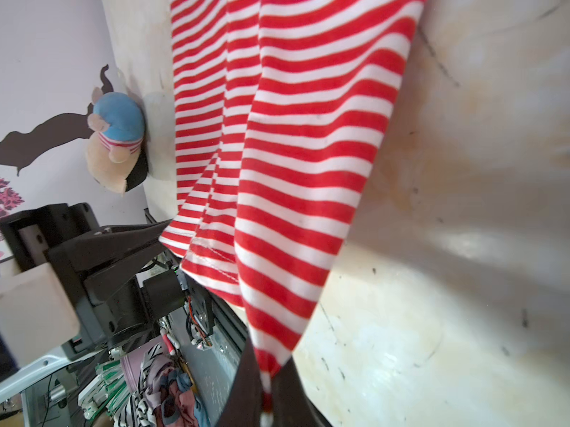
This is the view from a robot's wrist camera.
What's the depth of pixel (190,410) in this frame? Use cm. No need to be exact.
59

Is pixel (487,319) located more distant from the camera compared to pixel (58,117)?
No

What distance separates pixel (70,97) from the camera? Use cm. No need to be exact.
49

Estimate depth: pixel (318,30). Use cm. No need to be exact.
10

Measure the straight-line distance from pixel (190,410) to pixel (43,117). Use cm. No need to be exact.
71

Looking at this photo, what's the depth of pixel (43,117)? Use cm. No need to be exact.
47

Could you estimate how far pixel (40,54) is from the camera? Use cm. No need to be exact.
44

